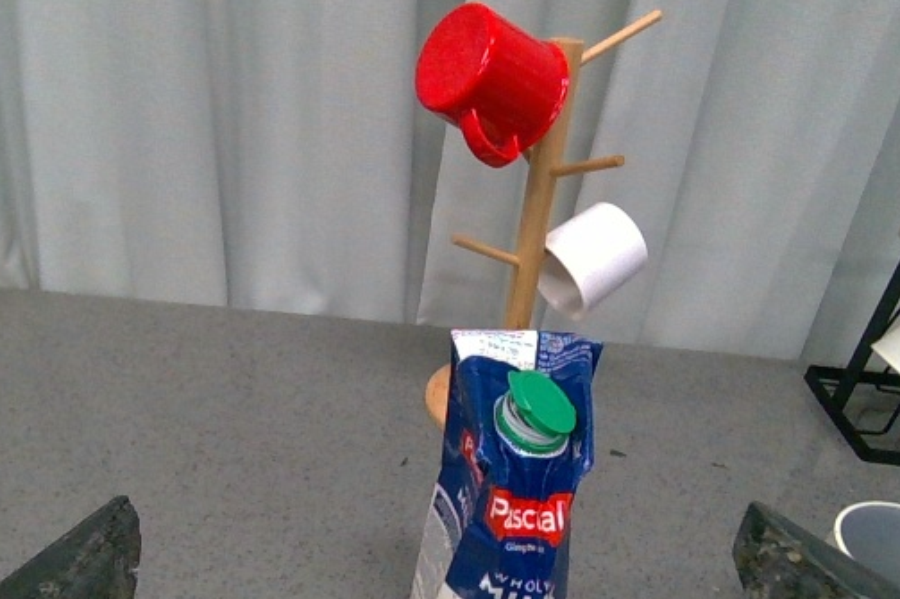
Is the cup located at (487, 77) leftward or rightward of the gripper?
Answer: right
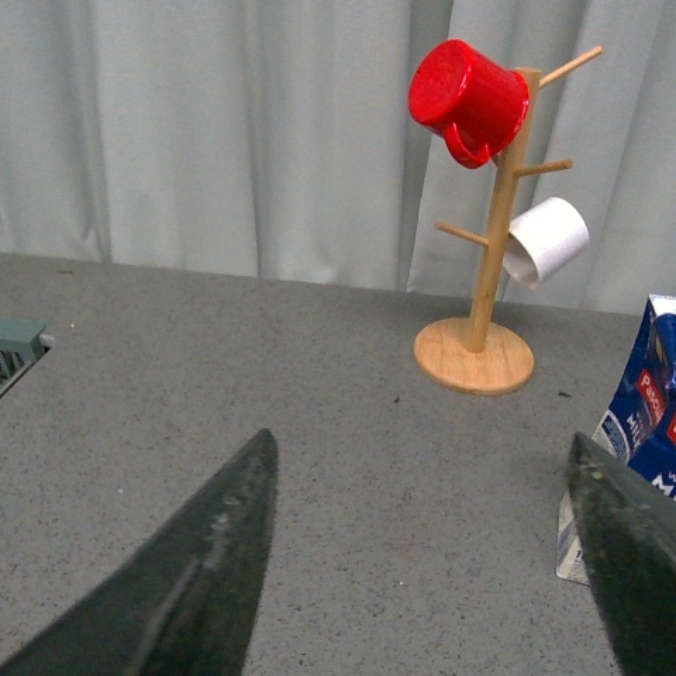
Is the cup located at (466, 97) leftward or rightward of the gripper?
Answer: right
